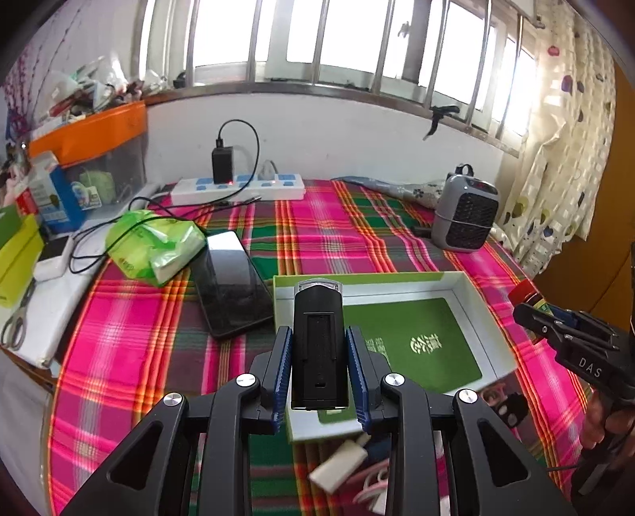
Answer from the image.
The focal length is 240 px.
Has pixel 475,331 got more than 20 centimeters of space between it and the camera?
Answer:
Yep
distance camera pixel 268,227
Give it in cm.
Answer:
36.2 centimeters
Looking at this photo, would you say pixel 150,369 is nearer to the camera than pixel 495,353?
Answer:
Yep
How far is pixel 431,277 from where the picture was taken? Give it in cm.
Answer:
27.4 centimeters
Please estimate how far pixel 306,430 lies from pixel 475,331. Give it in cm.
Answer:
23.2 centimeters
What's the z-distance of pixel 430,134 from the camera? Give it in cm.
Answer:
49.0 centimeters
